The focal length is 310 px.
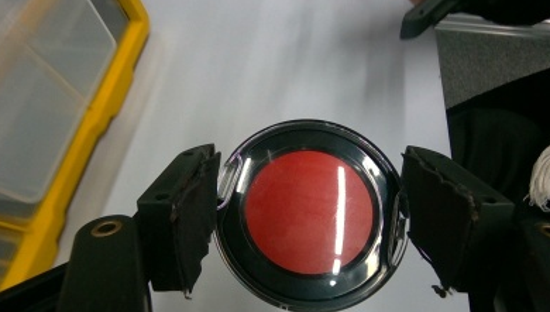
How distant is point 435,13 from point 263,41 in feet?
0.652

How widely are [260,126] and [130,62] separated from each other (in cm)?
16.3

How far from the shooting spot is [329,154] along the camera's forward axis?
0.088 meters

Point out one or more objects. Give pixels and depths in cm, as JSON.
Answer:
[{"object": "red disc", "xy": [308, 213], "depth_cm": 8.4}]

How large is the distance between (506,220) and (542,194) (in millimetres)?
305

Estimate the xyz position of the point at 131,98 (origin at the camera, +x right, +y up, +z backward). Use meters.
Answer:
(-0.155, 0.063, -0.332)

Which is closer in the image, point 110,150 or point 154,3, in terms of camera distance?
point 110,150

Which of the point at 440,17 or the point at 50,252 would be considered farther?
the point at 50,252

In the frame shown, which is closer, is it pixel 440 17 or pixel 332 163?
pixel 332 163

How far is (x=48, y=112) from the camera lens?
0.832 ft

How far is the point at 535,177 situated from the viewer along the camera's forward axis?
293 millimetres

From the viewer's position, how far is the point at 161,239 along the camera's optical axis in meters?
0.067

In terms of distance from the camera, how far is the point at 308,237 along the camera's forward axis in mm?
82

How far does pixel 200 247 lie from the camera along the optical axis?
0.261 ft

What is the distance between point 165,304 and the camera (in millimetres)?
239

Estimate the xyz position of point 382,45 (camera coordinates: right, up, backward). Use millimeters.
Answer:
(121, 123, -339)

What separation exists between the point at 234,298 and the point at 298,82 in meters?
0.216

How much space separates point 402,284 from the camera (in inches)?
9.22
